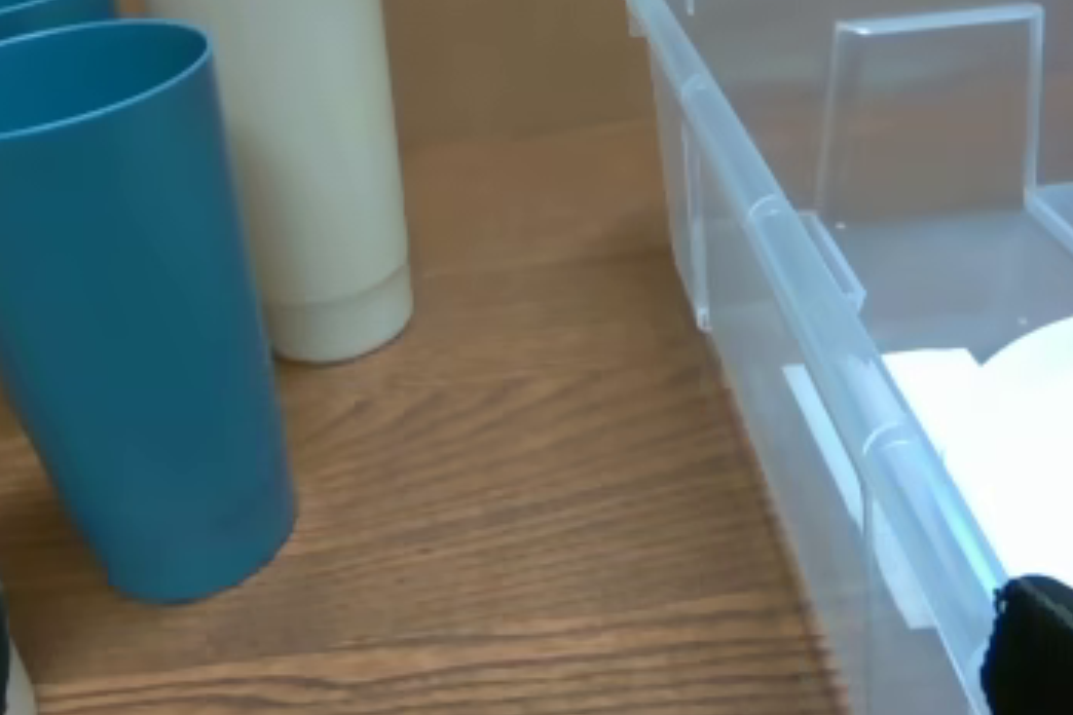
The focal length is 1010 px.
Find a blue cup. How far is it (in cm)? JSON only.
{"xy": [47, 140], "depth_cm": 23.1}
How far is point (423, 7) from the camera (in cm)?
58.3
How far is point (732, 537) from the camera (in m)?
0.32
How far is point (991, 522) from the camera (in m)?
0.28
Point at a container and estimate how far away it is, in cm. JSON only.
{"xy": [985, 149], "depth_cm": 46.4}
